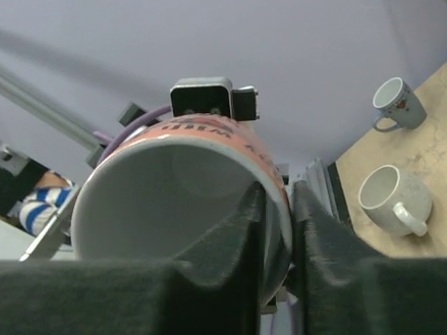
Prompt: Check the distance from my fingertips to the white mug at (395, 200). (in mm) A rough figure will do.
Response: 449 millimeters

